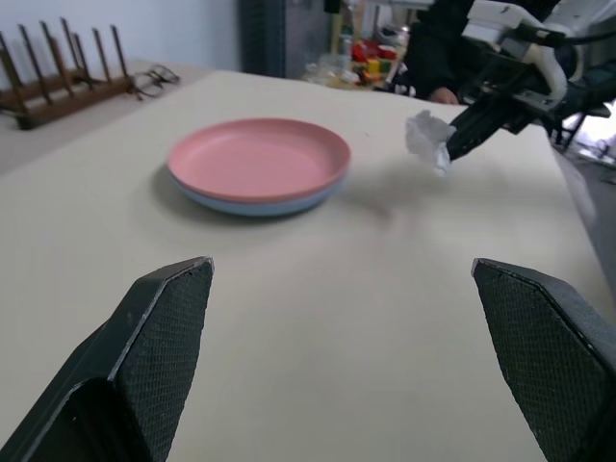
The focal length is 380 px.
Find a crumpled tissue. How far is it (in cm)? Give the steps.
Pixel: (425, 140)
Edges: (406, 123), (448, 151)
Span in pixels = sqrt((448 - 406)^2 + (151 - 123)^2) = 50 px
Physical span: about 4.6 cm
Distance = focal length * physical span / span in pixels = 380 * 4.6 / 50 = 35.0 cm
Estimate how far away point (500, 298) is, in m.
0.088
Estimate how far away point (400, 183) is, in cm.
40.5
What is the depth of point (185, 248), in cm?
30.2
